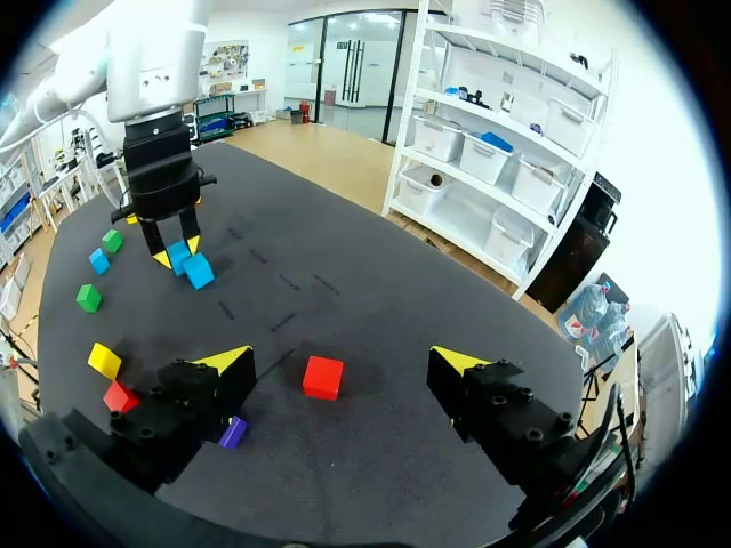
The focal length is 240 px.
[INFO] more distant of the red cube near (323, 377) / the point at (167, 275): The point at (167, 275).
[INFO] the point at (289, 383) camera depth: 8.1 in.
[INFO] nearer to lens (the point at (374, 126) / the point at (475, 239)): The point at (475, 239).
